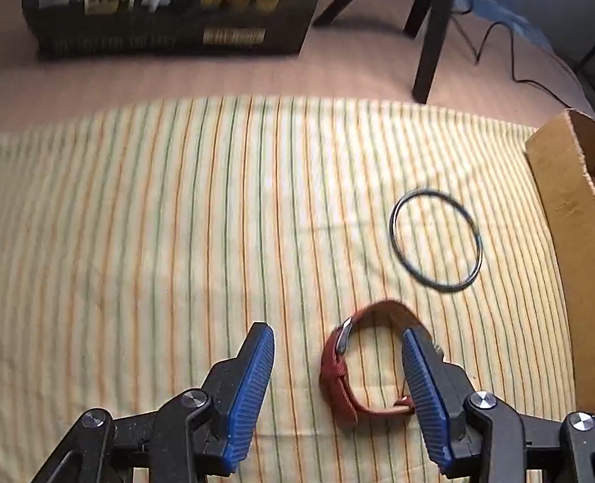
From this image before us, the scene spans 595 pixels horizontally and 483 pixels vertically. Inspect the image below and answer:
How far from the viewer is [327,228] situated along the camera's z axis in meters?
0.19

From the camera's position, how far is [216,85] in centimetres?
22.7

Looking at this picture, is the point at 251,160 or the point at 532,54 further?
the point at 532,54

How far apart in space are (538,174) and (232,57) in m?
0.28

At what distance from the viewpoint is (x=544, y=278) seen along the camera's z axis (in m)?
0.21

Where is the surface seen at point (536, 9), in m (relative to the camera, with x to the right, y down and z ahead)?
(1.228, -1.264, 1.206)

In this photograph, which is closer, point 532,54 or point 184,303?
point 184,303

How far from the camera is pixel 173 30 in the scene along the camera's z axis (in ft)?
0.69

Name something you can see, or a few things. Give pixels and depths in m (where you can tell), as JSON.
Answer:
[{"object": "black tripod", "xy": [424, 3]}, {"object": "black ring", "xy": [435, 242]}, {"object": "red-brown leather watch", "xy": [357, 374]}, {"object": "cardboard box", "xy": [582, 251], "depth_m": 0.192}]

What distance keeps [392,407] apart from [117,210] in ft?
0.57

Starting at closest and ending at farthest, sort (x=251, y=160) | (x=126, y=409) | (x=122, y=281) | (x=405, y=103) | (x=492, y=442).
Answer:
(x=492, y=442), (x=126, y=409), (x=122, y=281), (x=251, y=160), (x=405, y=103)

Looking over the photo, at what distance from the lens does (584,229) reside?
18.9 centimetres

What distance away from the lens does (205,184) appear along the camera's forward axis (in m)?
0.19

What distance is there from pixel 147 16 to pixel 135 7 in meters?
0.01

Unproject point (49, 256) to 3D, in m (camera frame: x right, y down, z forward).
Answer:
(-0.136, 0.008, 0.153)

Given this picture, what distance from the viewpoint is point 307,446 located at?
0.14 m

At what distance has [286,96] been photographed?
9.28 inches

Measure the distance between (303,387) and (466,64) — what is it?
0.37 m
